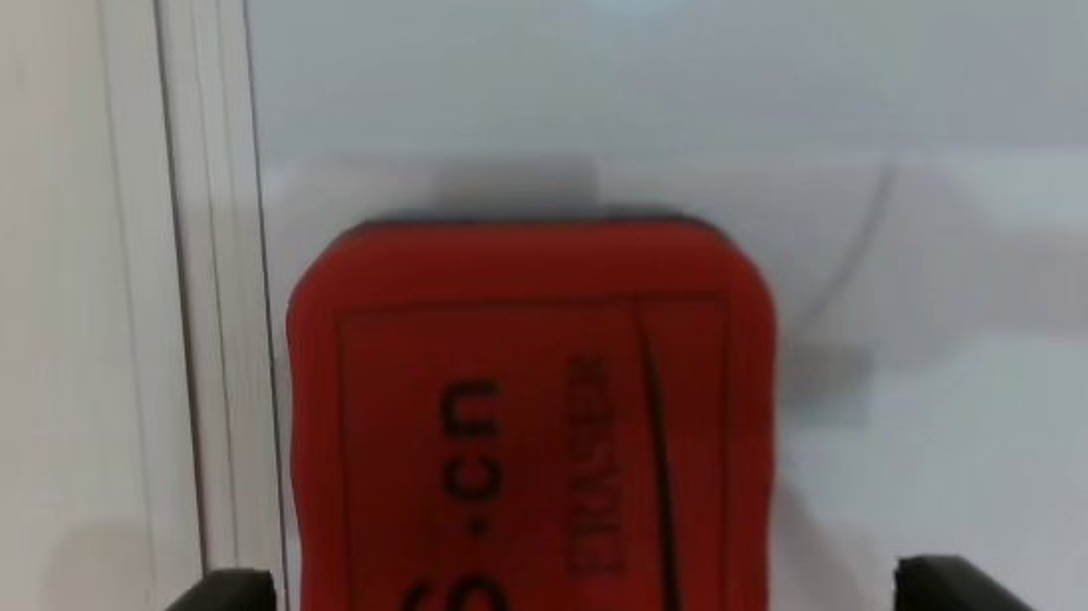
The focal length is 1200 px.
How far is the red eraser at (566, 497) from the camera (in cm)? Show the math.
Real span: about 5.8 cm
Opposite edges: (296, 497), (769, 497)
Span in pixels = 769 - 296 = 473 px
Depth = focal length * real span / span in pixels = 1200 * 5.8 / 473 = 14.7 cm
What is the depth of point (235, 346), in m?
0.16
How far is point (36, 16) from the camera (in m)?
0.15
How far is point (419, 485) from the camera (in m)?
0.14
